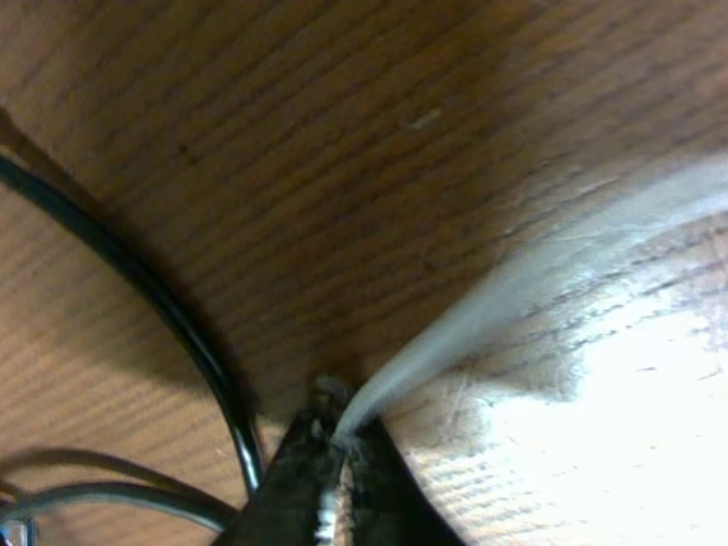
Q1. Does pixel (257, 376) fall at a range of less than 0.21m from the camera?
Options: Yes | No
A1. Yes

Q2. how about pixel (261, 150), is it farther than 0.2m from the camera
Options: Yes | No
A2. No

Q3. If I drew a straight line from pixel (241, 58) to pixel (398, 282), how long would it be?
Options: 0.043m | 0.069m | 0.027m | 0.111m
A3. 0.043m

Q4. How far off is pixel (257, 376) from pixel (261, 150)?
Options: 0.025m | 0.044m
A4. 0.044m

Q5. what depth is pixel (226, 387) at
Options: 0.095m | 0.057m
A5. 0.095m

